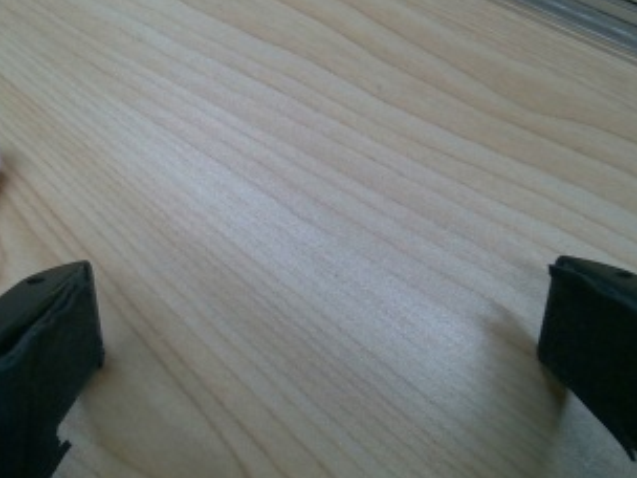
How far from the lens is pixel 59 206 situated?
0.353 feet

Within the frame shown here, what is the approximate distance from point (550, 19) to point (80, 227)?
0.502ft

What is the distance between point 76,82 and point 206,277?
0.074 m

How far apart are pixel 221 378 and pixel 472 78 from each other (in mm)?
109

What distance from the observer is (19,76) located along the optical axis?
0.127 m

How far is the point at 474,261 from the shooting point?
0.358 feet

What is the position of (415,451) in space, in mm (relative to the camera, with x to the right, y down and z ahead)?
(19, 41, 89)

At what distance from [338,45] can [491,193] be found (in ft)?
0.211

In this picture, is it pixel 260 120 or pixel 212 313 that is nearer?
pixel 212 313

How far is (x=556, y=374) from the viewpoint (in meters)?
0.094

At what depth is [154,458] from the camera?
0.277 feet

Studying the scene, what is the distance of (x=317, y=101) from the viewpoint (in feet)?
0.423

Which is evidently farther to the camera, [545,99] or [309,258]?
[545,99]

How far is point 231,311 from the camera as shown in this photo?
0.099 meters

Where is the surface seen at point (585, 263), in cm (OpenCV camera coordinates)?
(4.5, 0.4, 8.2)

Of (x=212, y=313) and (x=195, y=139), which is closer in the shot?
(x=212, y=313)

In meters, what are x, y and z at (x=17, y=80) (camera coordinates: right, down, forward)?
(-0.088, -0.046, 0.126)

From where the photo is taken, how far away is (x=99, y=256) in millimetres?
103

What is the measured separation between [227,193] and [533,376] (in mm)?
79

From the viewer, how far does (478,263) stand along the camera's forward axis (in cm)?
10.9

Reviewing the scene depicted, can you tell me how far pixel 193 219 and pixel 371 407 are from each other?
0.059 m
